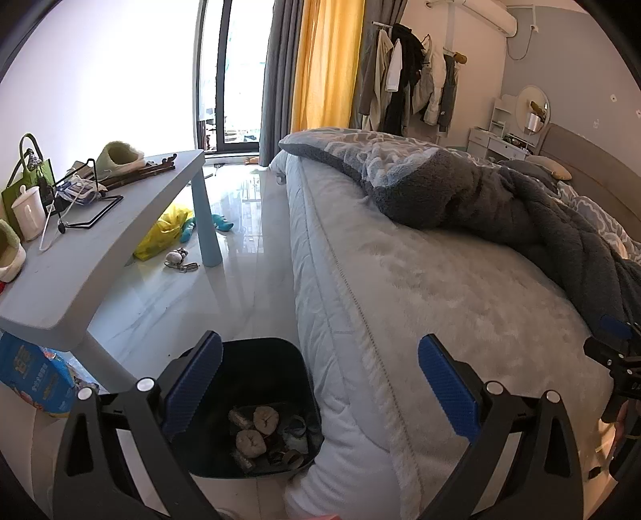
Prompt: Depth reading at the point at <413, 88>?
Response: About 1475mm from the camera.

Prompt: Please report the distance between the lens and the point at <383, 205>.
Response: 407mm, roughly.

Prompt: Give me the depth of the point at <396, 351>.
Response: About 213mm from the camera.

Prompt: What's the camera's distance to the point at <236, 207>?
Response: About 1331mm.

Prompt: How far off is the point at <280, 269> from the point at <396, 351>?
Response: About 778mm apart.

